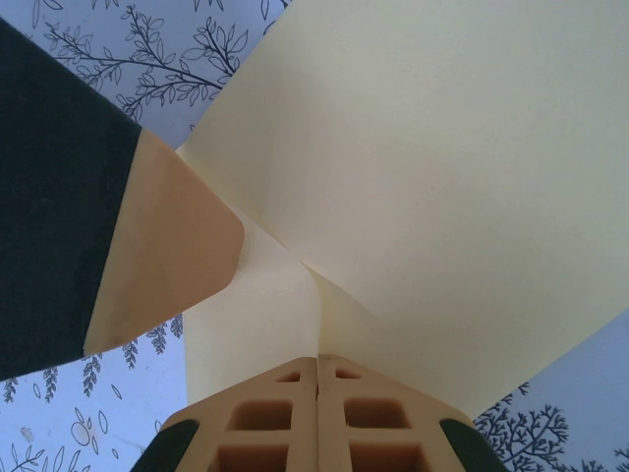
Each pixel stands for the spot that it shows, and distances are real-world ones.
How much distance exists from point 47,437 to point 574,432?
0.503 feet

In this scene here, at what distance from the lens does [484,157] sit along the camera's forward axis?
82 mm

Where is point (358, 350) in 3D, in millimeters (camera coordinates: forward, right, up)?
(92, 10, -27)

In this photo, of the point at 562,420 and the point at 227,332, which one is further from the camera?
the point at 227,332

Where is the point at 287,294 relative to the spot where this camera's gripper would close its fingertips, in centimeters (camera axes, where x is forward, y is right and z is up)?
(0.4, -0.8, 1.9)

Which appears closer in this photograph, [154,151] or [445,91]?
[154,151]

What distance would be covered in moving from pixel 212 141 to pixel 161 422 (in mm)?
82

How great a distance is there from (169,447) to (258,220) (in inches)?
2.20

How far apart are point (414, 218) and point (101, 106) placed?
64 mm

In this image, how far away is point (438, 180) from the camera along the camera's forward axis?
85 millimetres

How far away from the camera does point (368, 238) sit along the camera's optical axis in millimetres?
91

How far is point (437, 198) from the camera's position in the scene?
0.09 m

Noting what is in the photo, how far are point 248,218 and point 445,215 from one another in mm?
49

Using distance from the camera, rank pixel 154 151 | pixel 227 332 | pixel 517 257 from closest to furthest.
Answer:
pixel 154 151
pixel 517 257
pixel 227 332

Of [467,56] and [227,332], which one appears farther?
[227,332]

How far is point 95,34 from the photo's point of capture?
11.5 cm

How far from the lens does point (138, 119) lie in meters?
0.11

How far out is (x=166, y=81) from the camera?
108 mm

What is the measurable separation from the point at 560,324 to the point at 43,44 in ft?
0.54

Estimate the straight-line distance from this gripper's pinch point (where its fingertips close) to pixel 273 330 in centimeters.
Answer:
1.6

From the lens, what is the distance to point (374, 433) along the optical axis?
6.1 cm

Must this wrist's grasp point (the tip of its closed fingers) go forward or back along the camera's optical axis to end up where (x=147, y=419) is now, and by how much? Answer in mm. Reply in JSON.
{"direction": "forward", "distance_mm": 21}

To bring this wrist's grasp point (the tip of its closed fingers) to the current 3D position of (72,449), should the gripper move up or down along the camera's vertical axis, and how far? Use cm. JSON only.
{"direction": "down", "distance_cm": 3.6}

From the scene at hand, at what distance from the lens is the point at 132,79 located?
111 mm

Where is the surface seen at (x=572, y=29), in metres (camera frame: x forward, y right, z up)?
(0.076, 0.051, 0.041)

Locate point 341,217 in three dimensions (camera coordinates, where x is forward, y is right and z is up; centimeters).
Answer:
(9.3, 0.6, 0.4)

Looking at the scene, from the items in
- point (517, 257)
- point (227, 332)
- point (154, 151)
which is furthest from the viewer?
point (227, 332)
